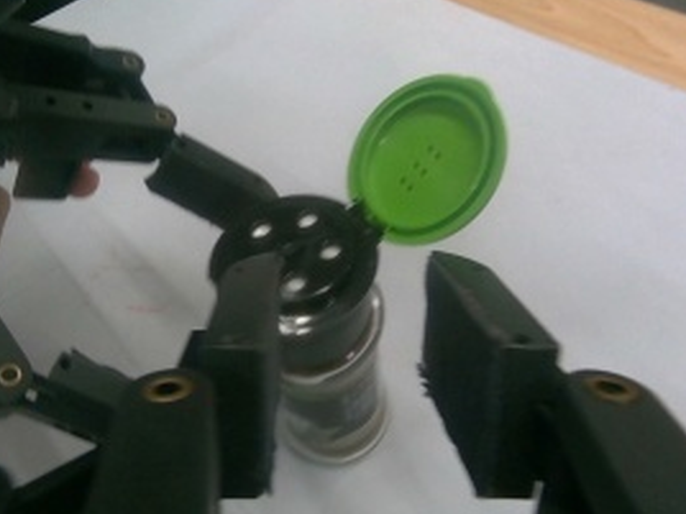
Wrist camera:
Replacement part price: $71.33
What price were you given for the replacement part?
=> $71.33
What's the depth to the jar located at (x=339, y=374)? Answer in a sentence.
=> From the lens, the jar located at (x=339, y=374) is about 14.5 centimetres away.
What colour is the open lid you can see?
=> Bright green.
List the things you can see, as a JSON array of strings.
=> ["spice jar", "open lid", "gripper jaws", "another robotic gripper", "fingertip", "white surface", "wooden edge"]
What's the distance to the spot at (x=382, y=149) from the camera position? Answer in a sentence.
=> The spot at (x=382, y=149) sits 14.0 centimetres from the camera.
Which one is farther, camera-wise: the spot at (x=1, y=384) or the spot at (x=572, y=308)? Answer in a sentence.
=> Given the spot at (x=1, y=384) and the spot at (x=572, y=308), the farther one from the lens is the spot at (x=572, y=308).
What's the range from the camera to the spot at (x=400, y=280)? Answer in a sentence.
=> The distance from the camera to the spot at (x=400, y=280) is 24.8 centimetres.
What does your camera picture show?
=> Black robot gripper parts surround a clear container with a holed top and a flipped-open lid, standing on a pale surface.
